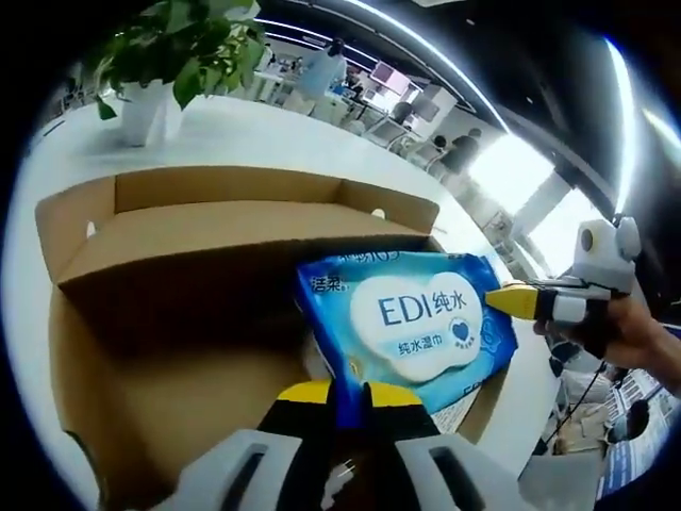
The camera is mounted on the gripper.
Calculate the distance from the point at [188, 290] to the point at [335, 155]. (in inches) They're about 20.1 inches apart.
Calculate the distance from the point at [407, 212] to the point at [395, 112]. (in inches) They're about 96.3 inches apart.
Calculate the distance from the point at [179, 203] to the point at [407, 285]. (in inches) They're about 9.0 inches apart.
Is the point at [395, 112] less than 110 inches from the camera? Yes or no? yes
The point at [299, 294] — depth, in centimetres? Approximately 12.7 centimetres.
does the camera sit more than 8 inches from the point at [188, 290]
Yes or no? no
